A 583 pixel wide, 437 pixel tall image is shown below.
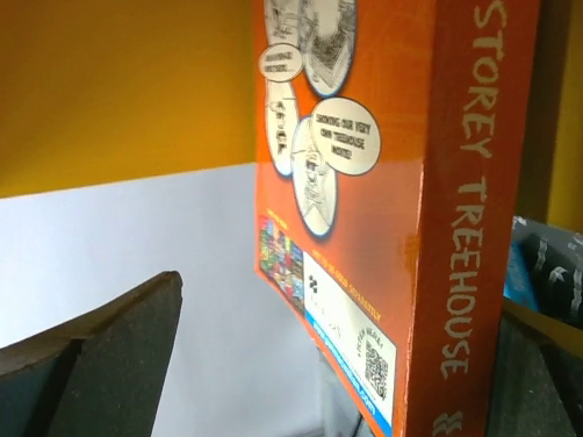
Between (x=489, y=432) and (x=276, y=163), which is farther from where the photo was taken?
(x=276, y=163)

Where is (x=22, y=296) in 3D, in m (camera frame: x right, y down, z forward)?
(-0.369, 0.108, 0.638)

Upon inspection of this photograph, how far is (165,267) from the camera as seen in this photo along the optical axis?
697 millimetres

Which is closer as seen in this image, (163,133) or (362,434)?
(163,133)

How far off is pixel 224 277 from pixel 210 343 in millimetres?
124

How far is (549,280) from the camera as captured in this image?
12.93 inches

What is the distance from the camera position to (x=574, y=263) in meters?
0.306

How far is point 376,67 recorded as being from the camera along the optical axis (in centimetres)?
9.7

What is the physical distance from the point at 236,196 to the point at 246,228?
5.6cm

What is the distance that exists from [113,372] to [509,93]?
0.099 metres

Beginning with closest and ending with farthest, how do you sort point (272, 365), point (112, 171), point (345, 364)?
point (345, 364)
point (112, 171)
point (272, 365)

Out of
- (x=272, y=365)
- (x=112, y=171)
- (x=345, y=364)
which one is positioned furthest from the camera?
(x=272, y=365)

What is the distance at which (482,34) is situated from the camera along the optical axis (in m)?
0.079

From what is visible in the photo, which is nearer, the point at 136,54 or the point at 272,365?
the point at 136,54

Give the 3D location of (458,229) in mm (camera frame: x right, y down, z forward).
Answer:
(33, 2, 89)

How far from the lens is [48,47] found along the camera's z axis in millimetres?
169

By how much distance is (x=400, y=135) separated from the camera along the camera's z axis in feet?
0.300

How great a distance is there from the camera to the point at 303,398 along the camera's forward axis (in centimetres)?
89.1

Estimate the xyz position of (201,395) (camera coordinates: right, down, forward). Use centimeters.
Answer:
(-15.7, 31.1, 80.1)

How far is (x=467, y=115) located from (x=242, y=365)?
788 mm

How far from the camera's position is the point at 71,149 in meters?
0.186

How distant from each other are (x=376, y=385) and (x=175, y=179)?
58.3cm

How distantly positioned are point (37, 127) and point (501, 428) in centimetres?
18.3
